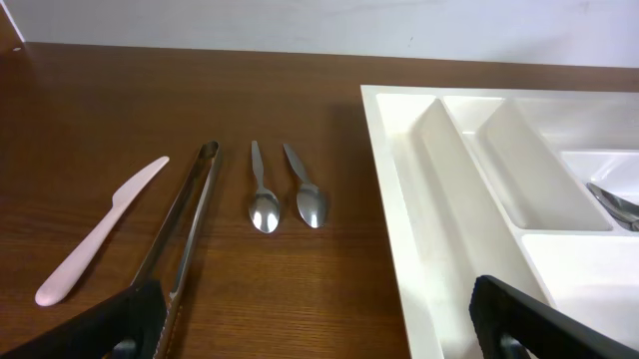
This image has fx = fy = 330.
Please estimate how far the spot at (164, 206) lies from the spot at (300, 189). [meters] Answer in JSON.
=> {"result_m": 0.129}
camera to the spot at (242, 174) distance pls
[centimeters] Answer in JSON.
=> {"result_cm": 34.2}
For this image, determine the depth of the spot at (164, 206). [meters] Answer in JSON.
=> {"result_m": 0.305}
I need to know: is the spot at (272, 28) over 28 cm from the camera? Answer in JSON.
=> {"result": true}
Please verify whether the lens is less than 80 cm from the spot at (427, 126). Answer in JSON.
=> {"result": true}
